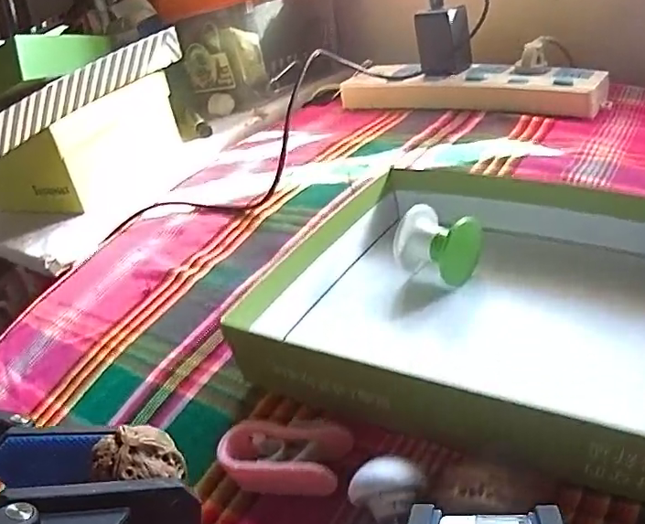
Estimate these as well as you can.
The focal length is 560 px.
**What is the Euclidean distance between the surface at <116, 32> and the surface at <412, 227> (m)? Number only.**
0.621

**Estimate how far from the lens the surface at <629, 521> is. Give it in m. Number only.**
0.144

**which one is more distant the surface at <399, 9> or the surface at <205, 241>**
surface at <399, 9>

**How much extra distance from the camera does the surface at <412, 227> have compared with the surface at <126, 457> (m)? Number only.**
0.134

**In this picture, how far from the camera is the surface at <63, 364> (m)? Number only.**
0.318

